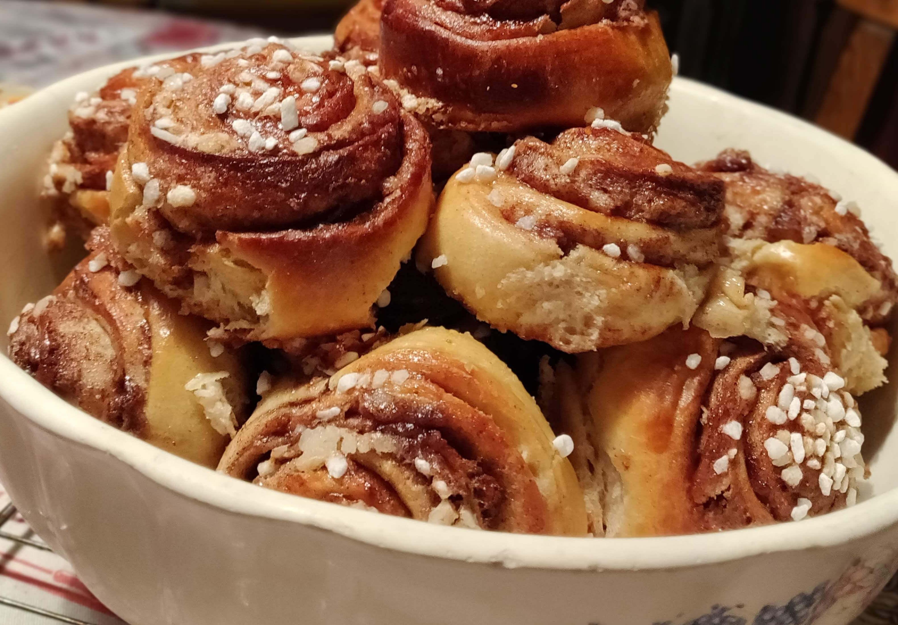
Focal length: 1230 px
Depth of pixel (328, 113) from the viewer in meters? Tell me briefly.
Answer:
0.301 m from the camera.
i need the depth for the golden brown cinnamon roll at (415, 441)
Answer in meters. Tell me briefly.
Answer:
Estimated at 0.278 m.
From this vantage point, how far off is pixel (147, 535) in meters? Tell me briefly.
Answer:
Close to 0.268 m.
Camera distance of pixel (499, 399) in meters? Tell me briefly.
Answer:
0.288 m from the camera.
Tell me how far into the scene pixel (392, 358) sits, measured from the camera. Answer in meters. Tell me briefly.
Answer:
About 0.290 m from the camera.
